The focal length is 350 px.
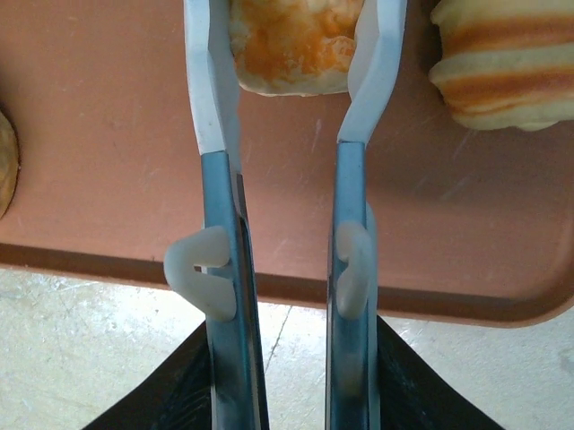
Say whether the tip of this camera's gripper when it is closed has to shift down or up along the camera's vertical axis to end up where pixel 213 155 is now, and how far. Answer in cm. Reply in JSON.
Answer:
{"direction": "up", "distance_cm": 4.7}

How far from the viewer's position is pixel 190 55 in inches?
3.69

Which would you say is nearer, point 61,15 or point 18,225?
point 61,15

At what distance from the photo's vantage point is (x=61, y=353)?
0.651ft

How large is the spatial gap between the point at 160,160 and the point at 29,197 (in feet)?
0.250

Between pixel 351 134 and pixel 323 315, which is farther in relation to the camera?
pixel 323 315

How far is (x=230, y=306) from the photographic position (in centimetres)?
7.9

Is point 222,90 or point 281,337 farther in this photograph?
point 281,337

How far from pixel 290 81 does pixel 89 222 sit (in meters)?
0.128

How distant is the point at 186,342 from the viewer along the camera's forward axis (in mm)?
80

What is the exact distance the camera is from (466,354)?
16.9cm

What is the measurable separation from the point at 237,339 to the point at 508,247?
0.437 ft

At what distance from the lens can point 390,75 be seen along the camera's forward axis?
8.7 cm

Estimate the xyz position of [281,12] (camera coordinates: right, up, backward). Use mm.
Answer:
(-2, 65, -113)

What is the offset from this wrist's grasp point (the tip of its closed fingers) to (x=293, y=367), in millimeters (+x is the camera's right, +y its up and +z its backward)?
(2, -48, -86)

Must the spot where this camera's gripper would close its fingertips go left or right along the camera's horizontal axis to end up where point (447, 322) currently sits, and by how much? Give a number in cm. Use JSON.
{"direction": "right", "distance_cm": 6.9}

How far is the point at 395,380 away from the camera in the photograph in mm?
71

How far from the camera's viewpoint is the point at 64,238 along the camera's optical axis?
0.182 m

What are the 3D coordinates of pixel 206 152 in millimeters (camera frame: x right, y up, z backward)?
(-20, 15, -89)

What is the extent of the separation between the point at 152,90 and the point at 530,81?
149 millimetres

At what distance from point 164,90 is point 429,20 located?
0.118m

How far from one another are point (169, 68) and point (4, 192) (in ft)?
0.340

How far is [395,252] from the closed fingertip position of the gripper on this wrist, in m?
0.082

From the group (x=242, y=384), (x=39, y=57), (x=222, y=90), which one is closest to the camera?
(x=242, y=384)

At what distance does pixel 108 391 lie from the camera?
0.652 ft

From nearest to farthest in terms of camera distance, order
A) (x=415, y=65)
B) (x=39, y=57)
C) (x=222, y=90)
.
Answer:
(x=222, y=90)
(x=415, y=65)
(x=39, y=57)

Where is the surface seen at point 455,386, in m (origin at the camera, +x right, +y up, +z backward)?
(0.083, -0.086, -0.173)
